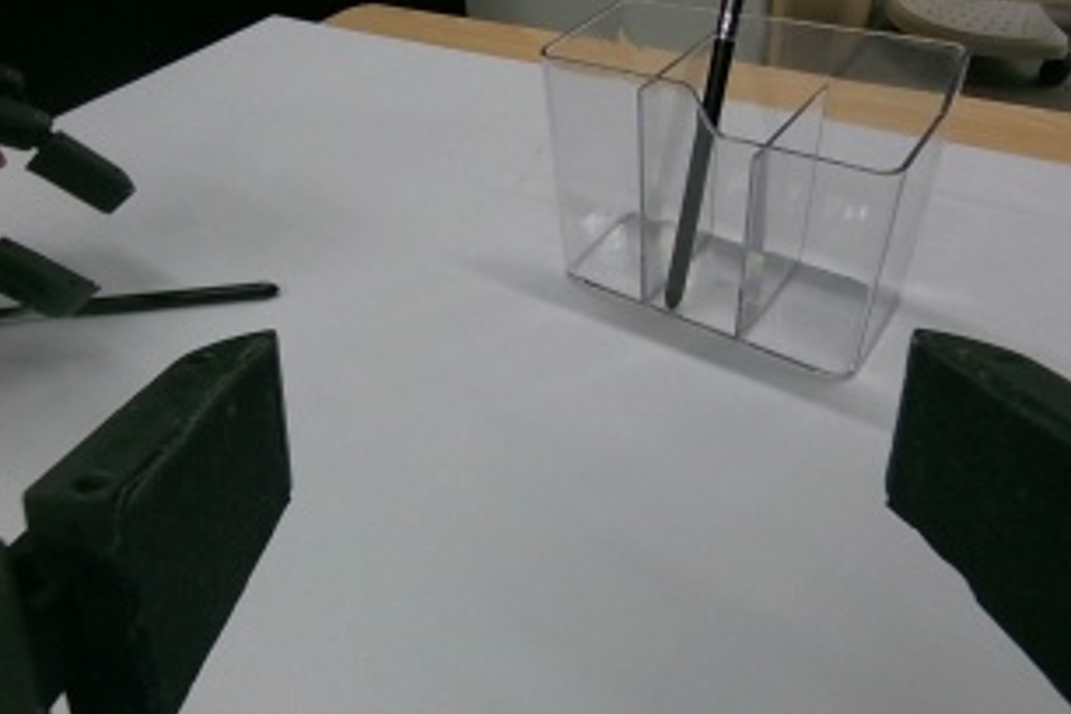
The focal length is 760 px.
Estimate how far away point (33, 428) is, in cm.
30.2
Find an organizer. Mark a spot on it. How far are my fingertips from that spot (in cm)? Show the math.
Where the fingertips would meet: at (579, 365), depth ~ 11.2 cm
Organizer: at (631, 103), depth ~ 25.6 cm
Ahead = object depth - fingertip depth = 25.6 - 11.2 = 14.4 cm
Right of the fingertips ~ 2.9 cm
Down from the fingertips ~ -8.0 cm
Total distance = sqrt(ahead**2 + right**2 + down**2) = sqrt(14.4**2 + 2.9**2 + (-8.0)**2) = 16.7 cm
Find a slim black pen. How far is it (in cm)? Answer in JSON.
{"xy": [726, 15], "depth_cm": 27.1}
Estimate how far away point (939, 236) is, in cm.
32.5
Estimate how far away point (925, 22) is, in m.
1.658
